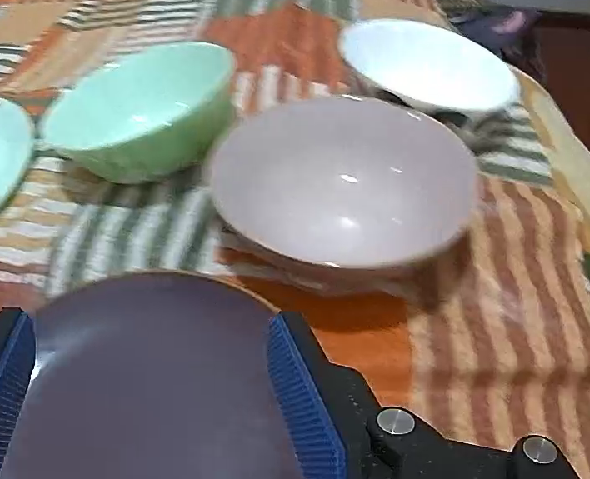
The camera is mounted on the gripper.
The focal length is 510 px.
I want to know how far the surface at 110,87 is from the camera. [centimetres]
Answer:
38.1
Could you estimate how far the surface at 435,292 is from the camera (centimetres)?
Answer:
29.1
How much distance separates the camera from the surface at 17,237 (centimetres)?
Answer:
31.3
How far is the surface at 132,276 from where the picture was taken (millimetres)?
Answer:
274
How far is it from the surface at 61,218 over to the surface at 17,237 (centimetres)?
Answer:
3.4
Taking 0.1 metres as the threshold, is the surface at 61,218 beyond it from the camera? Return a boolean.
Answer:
true
